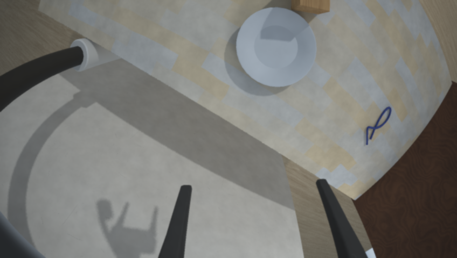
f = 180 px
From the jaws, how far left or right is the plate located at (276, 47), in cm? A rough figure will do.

right: 8cm

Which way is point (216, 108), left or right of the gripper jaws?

left

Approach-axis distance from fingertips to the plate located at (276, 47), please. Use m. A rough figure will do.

0.29m

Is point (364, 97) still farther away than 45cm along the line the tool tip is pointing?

no

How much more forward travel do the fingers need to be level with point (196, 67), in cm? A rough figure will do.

30cm

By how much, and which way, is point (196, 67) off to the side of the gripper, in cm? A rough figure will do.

left: 8cm

